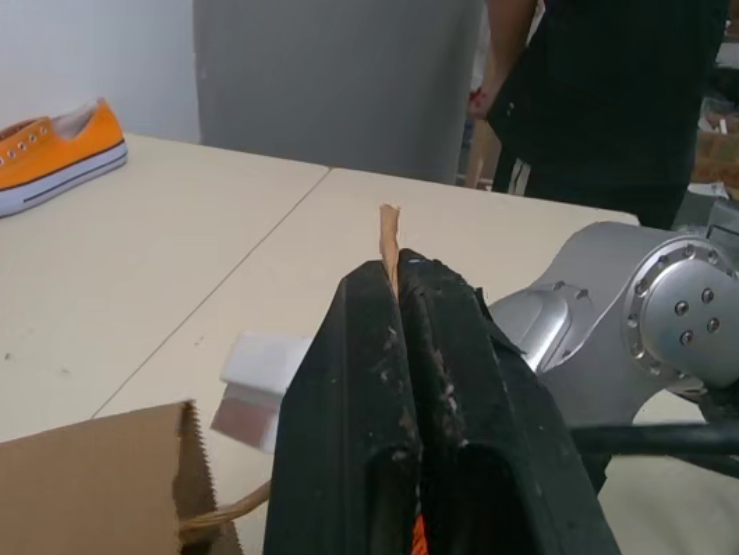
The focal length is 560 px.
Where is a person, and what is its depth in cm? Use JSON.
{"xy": [632, 38], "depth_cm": 86.8}
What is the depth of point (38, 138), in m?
0.691
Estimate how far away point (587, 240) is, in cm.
22.2
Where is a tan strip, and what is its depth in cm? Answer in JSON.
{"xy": [389, 227], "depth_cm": 10.4}
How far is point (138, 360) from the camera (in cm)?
40.7
